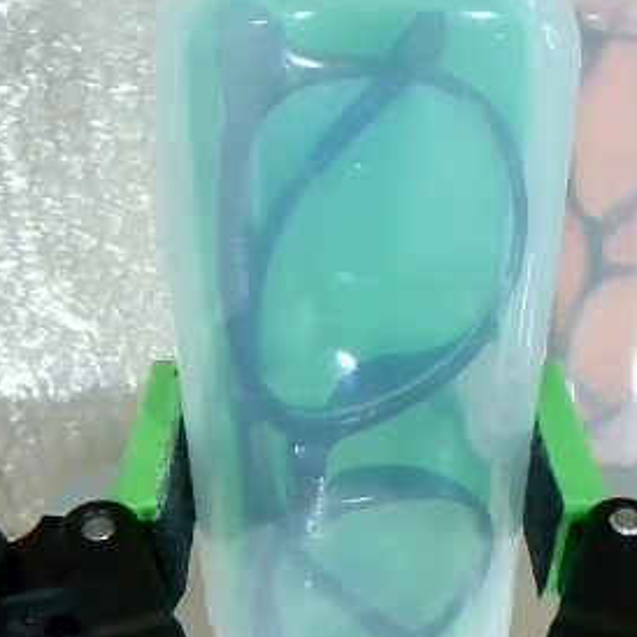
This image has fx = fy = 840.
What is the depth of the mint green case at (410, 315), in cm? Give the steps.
True size ≈ 5.4 cm
Edge pixels: (173, 310), (547, 318)
Apparent size = √((547 − 173)² + (318 − 310)²) = 374 px
Depth = focal length × true size / apparent size = 840 × 5.4 / 374 = 12.1 cm
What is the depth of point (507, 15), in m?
0.108
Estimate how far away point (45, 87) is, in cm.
22.7
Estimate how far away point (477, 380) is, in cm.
11.9
